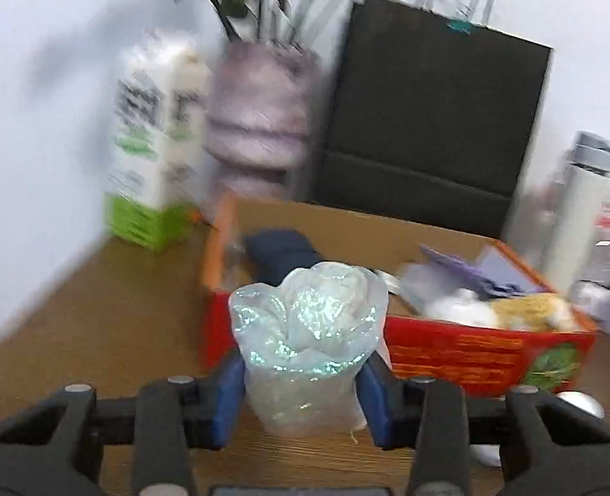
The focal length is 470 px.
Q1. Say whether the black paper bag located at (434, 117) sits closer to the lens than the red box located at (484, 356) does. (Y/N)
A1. N.

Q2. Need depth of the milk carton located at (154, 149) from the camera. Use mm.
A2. Depth: 451 mm.

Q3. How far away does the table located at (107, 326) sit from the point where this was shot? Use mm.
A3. Depth: 348 mm.

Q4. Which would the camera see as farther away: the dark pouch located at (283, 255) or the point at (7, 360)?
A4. Looks like the dark pouch located at (283, 255).

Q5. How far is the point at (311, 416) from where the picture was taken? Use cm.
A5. I'd say 13.2 cm.

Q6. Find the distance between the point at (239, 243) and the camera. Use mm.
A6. Roughly 486 mm from the viewpoint.

